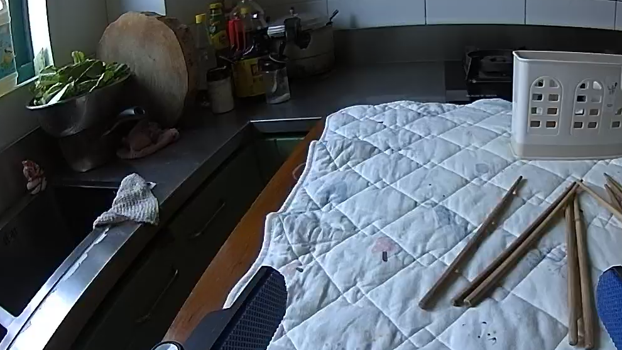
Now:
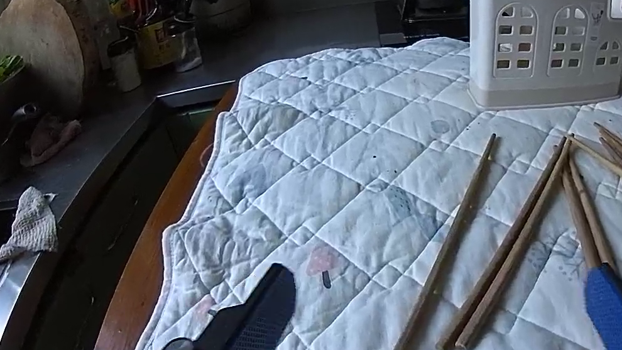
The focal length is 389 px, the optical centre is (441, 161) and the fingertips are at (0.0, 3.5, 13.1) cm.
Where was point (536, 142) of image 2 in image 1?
[553, 184]
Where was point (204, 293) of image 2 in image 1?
[294, 258]
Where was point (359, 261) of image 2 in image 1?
[409, 248]
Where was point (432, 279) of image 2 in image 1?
[455, 263]
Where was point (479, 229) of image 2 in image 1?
[495, 237]
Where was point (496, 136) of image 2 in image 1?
[522, 178]
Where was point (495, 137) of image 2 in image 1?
[521, 179]
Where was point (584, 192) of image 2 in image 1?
[579, 220]
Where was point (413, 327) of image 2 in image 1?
[436, 288]
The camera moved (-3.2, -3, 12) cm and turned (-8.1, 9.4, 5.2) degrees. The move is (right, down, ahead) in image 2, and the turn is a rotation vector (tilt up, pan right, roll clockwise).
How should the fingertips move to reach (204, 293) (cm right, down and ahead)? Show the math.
In image 1: (294, 258)
Lens distortion: too large to triangulate
Estimated depth ≈ 22.1 cm
Right of the camera ≈ -16.4 cm
Down from the camera ≈ 9.2 cm
Offset = (right, down, depth) − fingertips = (-16.4, 9.2, 22.1) − (0.0, 3.5, 13.1) = (-16.4, 5.7, 9.0) cm
Is that point where the fingertips would close? no
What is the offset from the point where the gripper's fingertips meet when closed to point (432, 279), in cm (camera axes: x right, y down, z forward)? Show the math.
In image 1: (455, 263)
Lens distortion: small
Without the rotation = (455, 263) rotated by (8.1, -9.4, -5.2) degrees = (398, 208)
Disparity in y = 208 − 279 = -71 px
Pixels from centre = 208 − 161 = 47 px
Depth = (focal length × move down − pixels from centre × move ahead) ÷ disparity = (389 × (-3) − 47 × 12) ÷ (-71) = (-1167 − 564) ÷ (-71) = -1731 ÷ (-71) = 24.4 cm
Right of the camera ≈ -0.6 cm
Down from the camera ≈ 7.6 cm
Offset = (right, down, depth) − fingertips = (-0.6, 7.6, 24.4) − (0.0, 3.5, 13.1) = (-0.6, 4.1, 11.3) cm
Is that point where the fingertips would close? no
